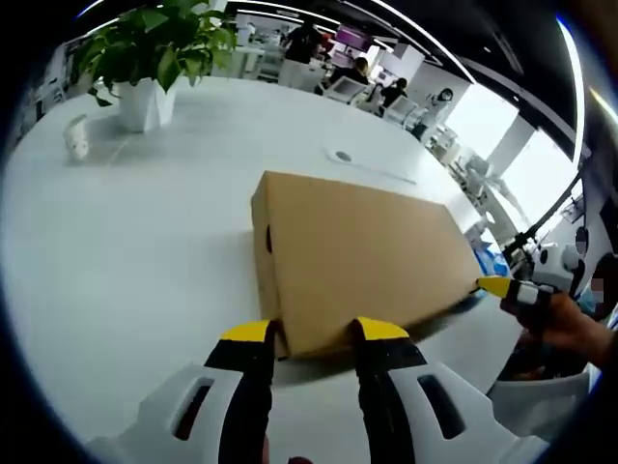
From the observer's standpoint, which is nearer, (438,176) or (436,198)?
(436,198)

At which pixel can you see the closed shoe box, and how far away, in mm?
(357,256), 150 mm

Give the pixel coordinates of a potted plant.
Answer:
(150, 53)

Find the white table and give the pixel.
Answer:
(115, 252)

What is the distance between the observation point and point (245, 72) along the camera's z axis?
2.272 m

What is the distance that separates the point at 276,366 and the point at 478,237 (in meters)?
0.459

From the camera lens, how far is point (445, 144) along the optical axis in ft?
11.526

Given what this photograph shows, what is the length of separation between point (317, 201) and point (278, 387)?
0.174 metres

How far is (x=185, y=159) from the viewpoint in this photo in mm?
279

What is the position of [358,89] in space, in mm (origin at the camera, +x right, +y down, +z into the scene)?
(541, -1791, 2108)

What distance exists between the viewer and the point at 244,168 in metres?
0.313

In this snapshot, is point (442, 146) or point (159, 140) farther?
point (442, 146)

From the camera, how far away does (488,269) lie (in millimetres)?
346

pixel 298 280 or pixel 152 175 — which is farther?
pixel 152 175

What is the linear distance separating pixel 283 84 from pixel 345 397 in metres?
2.980

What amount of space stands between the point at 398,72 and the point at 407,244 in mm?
4284

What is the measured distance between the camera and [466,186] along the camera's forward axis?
293.0 cm

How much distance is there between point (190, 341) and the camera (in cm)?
14.4

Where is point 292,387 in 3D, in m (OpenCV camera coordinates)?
(-0.023, 0.148, 0.152)

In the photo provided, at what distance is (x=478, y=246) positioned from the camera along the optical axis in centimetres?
38.0
